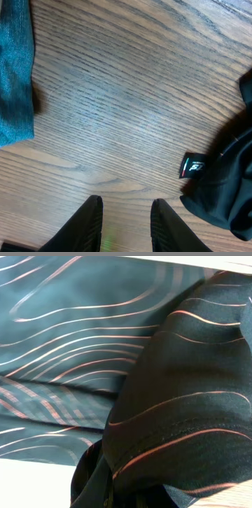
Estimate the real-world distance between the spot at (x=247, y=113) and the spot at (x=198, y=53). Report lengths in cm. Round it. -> 6
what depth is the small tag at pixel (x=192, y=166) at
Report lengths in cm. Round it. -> 20
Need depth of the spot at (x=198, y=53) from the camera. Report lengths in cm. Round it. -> 14
